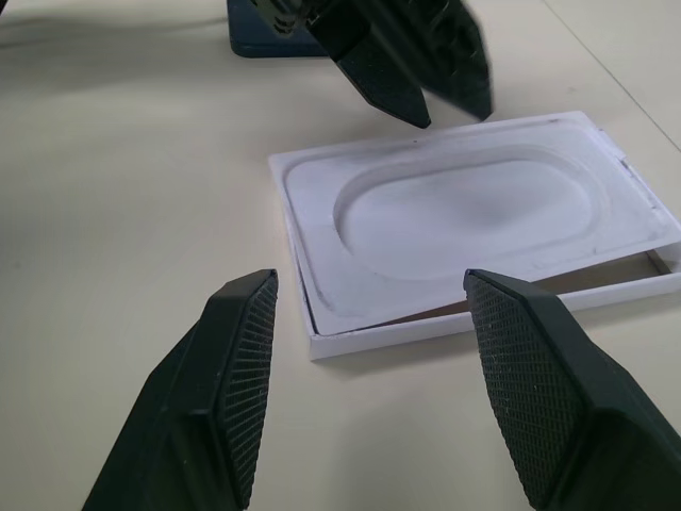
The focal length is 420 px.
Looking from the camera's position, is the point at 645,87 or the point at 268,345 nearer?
the point at 268,345

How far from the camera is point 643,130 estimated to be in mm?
263

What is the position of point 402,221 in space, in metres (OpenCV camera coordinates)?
(0.032, -0.016, 0.198)

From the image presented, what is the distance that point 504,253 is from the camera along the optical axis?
0.19 metres

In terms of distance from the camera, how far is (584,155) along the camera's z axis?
215mm

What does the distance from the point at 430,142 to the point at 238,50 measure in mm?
140

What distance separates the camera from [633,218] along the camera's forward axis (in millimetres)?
192

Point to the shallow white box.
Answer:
(427, 325)

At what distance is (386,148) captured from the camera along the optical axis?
209 mm

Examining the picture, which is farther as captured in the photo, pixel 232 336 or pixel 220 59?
pixel 220 59

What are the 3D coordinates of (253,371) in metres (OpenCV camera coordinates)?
(-0.014, 0.020, 0.074)

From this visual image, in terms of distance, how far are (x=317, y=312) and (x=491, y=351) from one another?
0.08 meters

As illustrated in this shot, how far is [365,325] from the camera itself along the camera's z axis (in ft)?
0.51

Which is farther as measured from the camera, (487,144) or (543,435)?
(487,144)

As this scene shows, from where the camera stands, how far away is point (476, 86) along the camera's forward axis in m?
0.18

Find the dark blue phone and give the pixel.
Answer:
(260, 38)

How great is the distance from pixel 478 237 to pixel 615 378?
0.14 m

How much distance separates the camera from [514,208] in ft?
0.66

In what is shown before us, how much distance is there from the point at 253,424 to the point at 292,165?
0.15 metres
